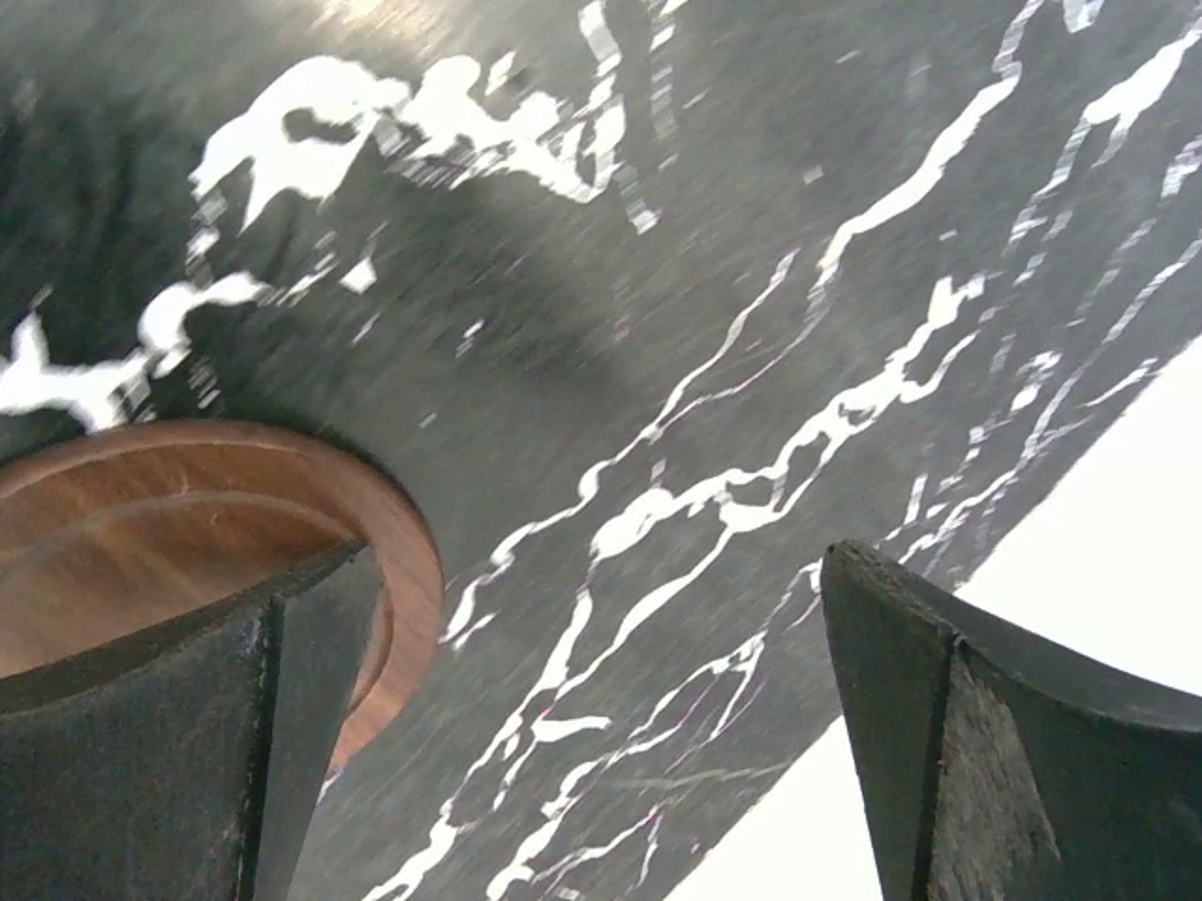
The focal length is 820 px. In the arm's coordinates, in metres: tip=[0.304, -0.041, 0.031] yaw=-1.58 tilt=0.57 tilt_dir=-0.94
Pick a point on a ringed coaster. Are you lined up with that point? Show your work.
Ringed coaster: pixel (158, 515)
Going straight down, the gripper lands at: (533, 482)
Offset right in the image ≈ -0.066 m
Offset up in the image ≈ 0.016 m (as if seen from straight overhead; perspective puts the point's pixel below the landing spot)
Image right, in the arm's axes = (cos(yaw), sin(yaw)) = (cos(-1.58), sin(-1.58)) = (-0.009, -1.000)
Image up, in the arm's axes = (-sin(yaw), cos(yaw)) = (1.000, -0.009)
Move = offset right * image right + offset up * image up = -0.066 * (-0.009, -1.000) + 0.016 * (1.000, -0.009) = (0.017, 0.066) m
New position = tip + move = (0.304, -0.041) + (0.017, 0.066) = (0.321, 0.025) m
Distance to move = sqrt(0.017^2 + 0.066^2) = 0.068 m
Lined up (within 0.02 m)? 0.068 >= 0.02, so no
